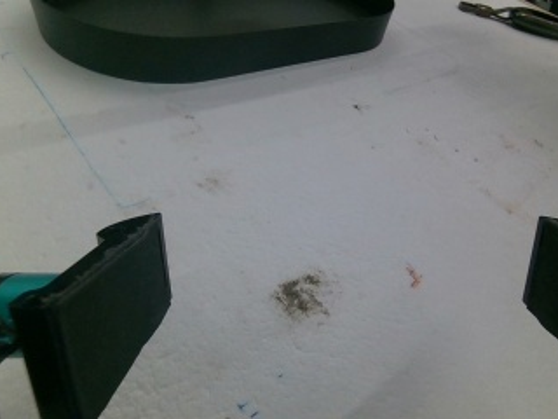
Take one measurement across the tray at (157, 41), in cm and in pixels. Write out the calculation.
Real size ≈ 25.8 cm
Opposite edges: (46, 41), (381, 41)
Size in the image = 381 - 46 = 335 px
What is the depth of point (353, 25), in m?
0.307
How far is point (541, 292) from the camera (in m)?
0.088
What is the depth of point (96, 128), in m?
0.205
